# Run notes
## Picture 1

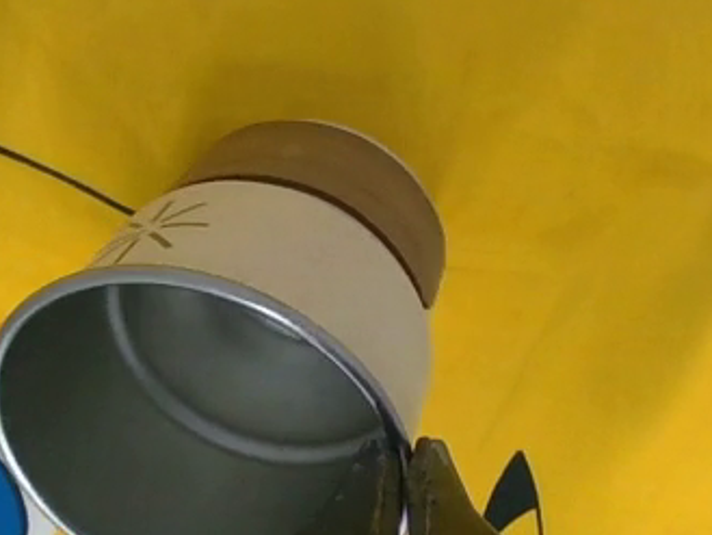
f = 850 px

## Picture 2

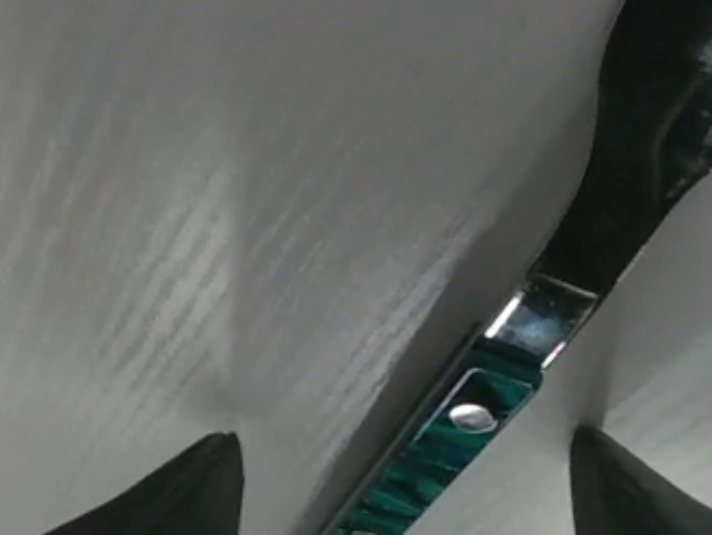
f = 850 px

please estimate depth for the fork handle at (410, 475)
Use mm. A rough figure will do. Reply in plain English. Looks like 137 millimetres.
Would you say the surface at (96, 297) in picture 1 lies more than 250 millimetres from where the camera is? no
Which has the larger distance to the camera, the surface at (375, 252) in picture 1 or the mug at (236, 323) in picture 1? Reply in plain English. It's the mug at (236, 323) in picture 1.
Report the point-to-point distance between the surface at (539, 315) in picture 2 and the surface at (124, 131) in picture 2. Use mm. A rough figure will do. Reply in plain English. roughly 57 millimetres
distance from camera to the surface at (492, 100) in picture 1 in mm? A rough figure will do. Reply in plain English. It's 212 millimetres away.
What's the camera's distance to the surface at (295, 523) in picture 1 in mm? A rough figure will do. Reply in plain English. Estimated at 176 millimetres.
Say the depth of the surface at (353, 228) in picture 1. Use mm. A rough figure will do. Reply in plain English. The depth is 158 millimetres.
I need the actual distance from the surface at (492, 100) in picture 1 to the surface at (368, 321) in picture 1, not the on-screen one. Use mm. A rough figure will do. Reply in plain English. About 92 millimetres, straight-line.
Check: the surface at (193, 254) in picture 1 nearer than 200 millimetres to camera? yes
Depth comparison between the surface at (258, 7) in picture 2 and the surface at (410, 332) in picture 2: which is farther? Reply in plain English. The surface at (410, 332) in picture 2, it's more distant.
